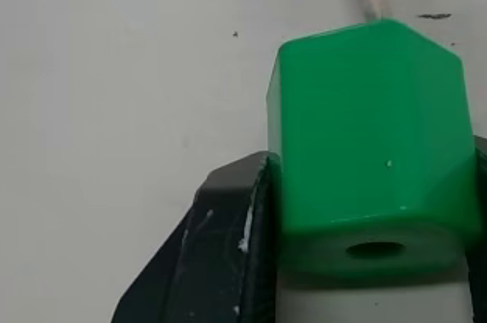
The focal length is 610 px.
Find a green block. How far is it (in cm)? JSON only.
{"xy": [371, 126], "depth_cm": 7.9}
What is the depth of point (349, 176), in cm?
7.7
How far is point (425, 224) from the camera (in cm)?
7.4
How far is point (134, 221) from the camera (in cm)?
10.1
